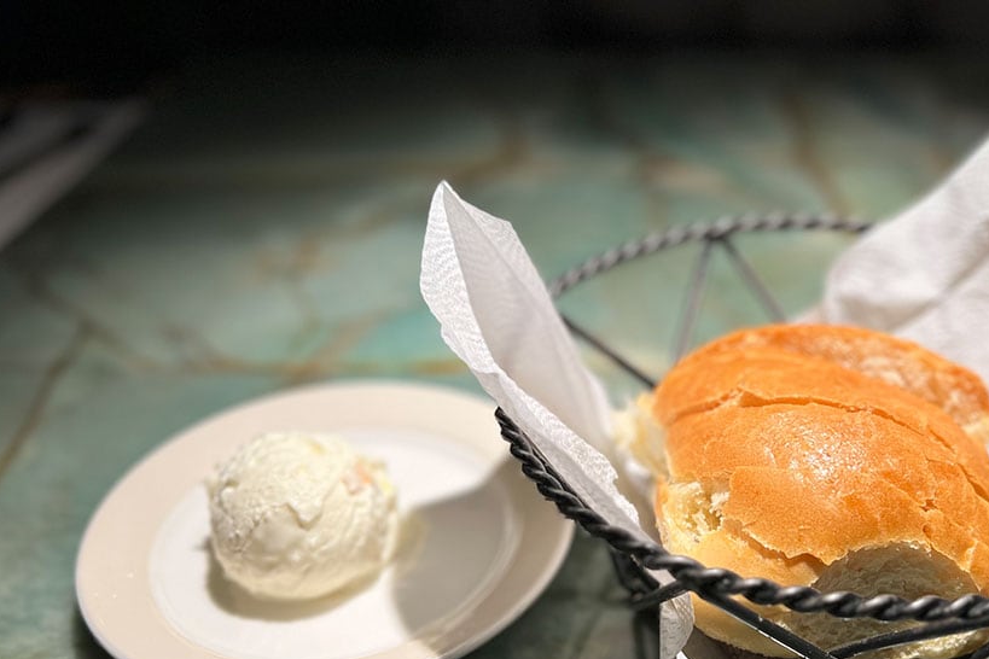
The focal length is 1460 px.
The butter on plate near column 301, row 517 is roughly 6.2 centimetres across.
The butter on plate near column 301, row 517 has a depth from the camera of 45.5 centimetres.
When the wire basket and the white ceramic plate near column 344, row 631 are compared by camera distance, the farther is the white ceramic plate.
